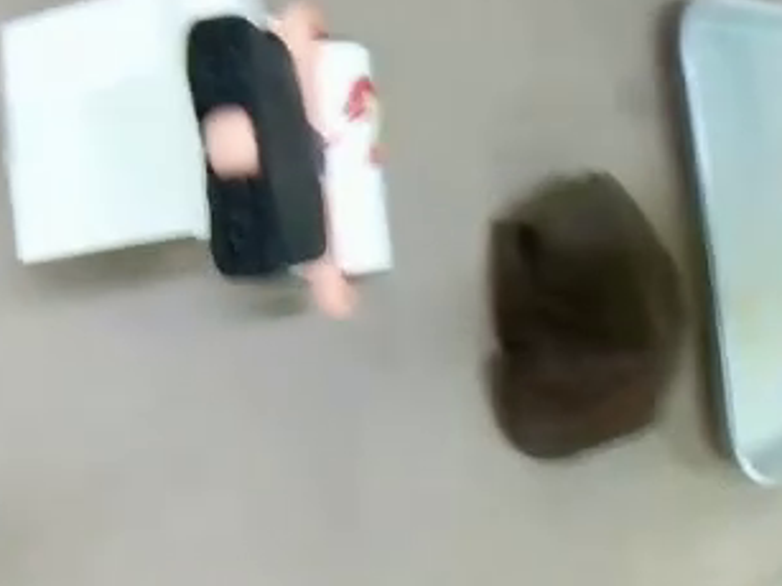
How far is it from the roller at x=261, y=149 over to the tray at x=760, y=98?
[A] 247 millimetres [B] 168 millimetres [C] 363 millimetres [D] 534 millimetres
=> [D]
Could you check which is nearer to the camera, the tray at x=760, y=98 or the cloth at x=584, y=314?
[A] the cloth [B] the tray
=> [A]
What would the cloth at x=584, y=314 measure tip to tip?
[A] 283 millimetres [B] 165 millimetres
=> [B]
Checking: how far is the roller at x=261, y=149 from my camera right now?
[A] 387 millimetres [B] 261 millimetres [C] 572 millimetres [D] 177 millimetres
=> [B]
